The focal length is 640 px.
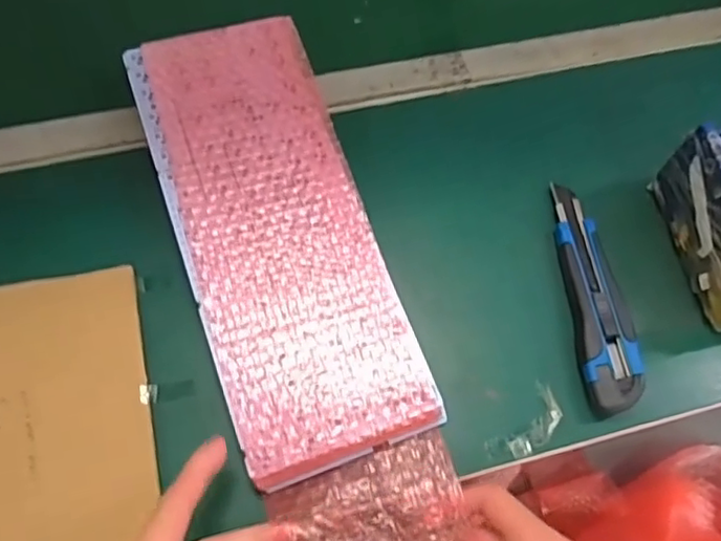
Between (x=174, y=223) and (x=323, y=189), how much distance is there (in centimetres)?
10.6

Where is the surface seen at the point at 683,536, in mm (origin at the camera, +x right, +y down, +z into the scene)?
(510, 419, 986)

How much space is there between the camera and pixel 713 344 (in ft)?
1.482

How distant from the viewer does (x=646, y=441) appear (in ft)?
3.739

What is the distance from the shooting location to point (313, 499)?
1.299 ft

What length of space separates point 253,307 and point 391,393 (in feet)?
0.347

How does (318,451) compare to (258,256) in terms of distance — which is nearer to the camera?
(318,451)

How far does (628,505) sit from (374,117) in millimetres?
812

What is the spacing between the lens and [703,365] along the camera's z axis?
0.467 metres

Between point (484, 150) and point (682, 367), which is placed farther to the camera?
point (484, 150)

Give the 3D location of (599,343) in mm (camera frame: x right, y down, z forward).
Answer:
(163, 50, 428)

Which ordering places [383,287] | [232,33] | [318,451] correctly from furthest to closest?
1. [232,33]
2. [383,287]
3. [318,451]

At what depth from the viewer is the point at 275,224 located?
1.475 feet

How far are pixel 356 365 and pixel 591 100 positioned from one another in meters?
0.322

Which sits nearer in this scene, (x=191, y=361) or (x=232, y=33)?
(x=191, y=361)

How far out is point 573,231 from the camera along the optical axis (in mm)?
478

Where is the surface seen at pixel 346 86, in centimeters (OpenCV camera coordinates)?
(-1.2, -15.3, 53.3)

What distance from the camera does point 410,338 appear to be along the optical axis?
42.5cm

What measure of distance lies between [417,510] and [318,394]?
0.094 m

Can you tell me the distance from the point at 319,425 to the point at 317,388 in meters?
0.023

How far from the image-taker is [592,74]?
548 mm

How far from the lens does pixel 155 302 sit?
459 mm

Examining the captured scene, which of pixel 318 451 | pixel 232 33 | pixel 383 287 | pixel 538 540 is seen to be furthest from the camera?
pixel 232 33
